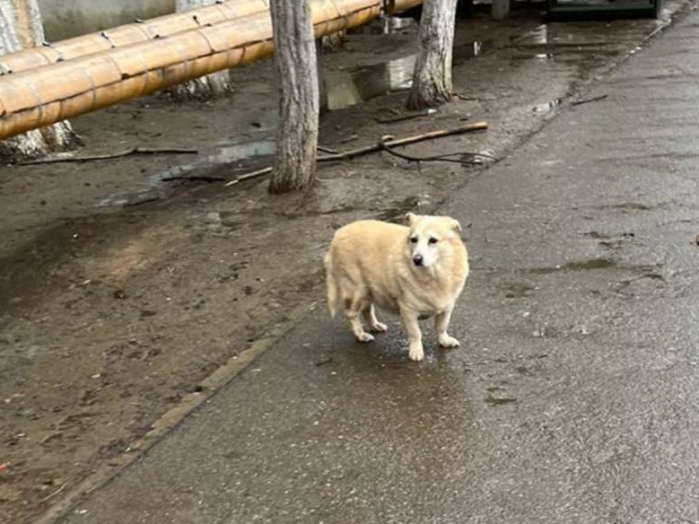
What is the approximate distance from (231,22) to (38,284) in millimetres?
3765

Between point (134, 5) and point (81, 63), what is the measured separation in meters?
7.62

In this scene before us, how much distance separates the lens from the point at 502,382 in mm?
4961

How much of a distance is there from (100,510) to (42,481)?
0.44 m

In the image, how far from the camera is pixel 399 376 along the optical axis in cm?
513

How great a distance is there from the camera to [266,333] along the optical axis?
579cm

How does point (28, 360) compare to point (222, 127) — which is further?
point (222, 127)

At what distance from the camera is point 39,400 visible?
523 centimetres

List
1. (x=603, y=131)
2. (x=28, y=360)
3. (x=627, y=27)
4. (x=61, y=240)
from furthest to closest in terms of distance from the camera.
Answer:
(x=627, y=27)
(x=603, y=131)
(x=61, y=240)
(x=28, y=360)

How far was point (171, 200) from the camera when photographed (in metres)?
8.51

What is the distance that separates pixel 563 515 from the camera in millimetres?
3826

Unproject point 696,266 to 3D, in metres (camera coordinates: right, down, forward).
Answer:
(2.21, 0.02, 6.28)

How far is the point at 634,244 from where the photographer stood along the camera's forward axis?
674 centimetres

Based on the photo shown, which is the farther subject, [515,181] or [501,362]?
[515,181]

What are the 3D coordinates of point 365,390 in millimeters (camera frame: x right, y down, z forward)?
(81, 643, 5013)

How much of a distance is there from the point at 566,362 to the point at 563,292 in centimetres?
100

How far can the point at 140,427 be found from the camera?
4.86 m

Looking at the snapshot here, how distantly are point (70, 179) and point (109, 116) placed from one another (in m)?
2.90

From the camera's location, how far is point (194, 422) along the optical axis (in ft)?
15.9

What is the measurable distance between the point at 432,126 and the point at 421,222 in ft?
18.9

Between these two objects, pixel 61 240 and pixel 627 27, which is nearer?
pixel 61 240

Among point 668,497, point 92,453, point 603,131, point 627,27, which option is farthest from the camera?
point 627,27

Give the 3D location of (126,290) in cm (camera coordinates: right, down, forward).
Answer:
(-143, 19, 661)
